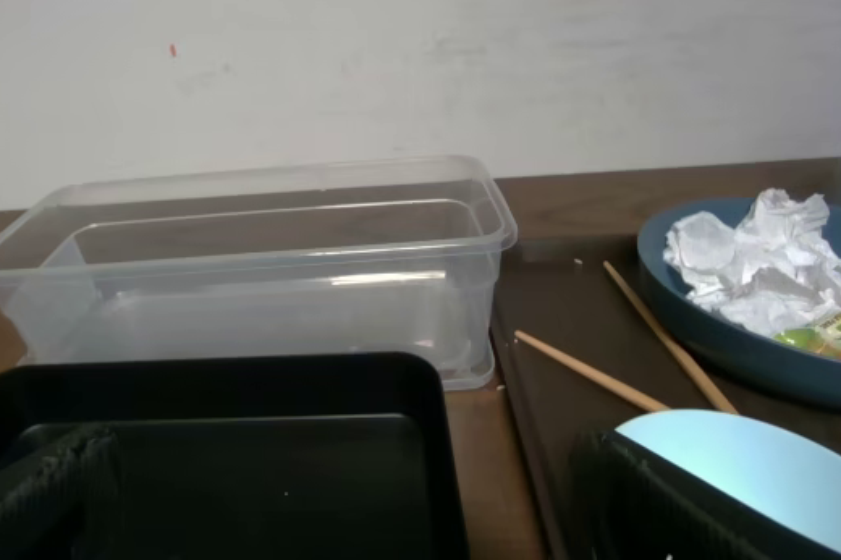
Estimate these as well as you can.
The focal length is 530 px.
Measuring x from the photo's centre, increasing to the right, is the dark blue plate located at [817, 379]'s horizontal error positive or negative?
positive
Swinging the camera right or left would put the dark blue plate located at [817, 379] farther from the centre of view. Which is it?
left
